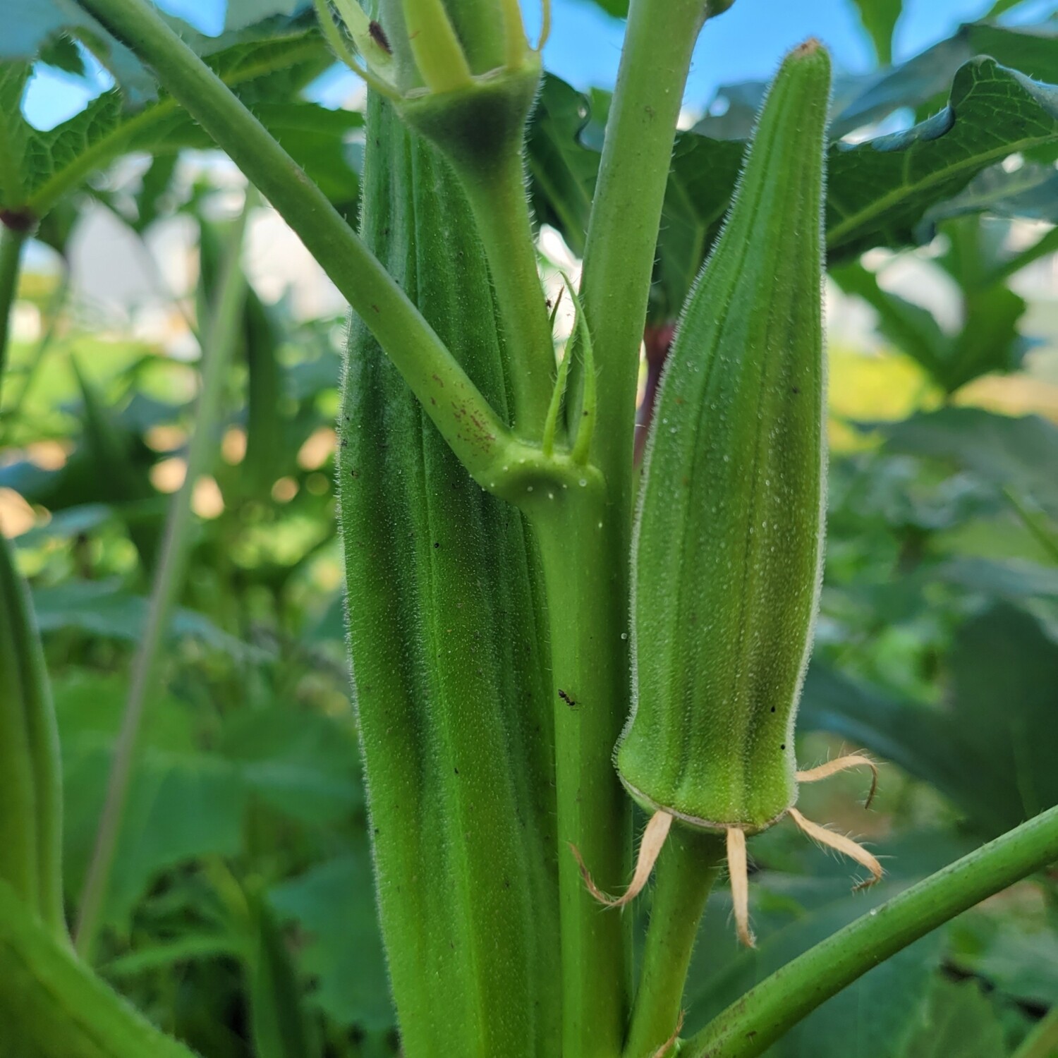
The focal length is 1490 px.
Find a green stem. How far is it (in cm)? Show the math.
Position in the image: (164, 580)
Edges: (84, 956), (249, 188)
Apparent size = sqrt((249 - 84)**2 + (956 - 188)**2) = 786 px
Physical size ~ 22.0 cm
Distance = focal length * physical size / apparent size = 1490 * 22.0 / 786 = 41.7 cm
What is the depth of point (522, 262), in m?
0.270
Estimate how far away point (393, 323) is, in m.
0.264
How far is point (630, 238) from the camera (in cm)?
27.1
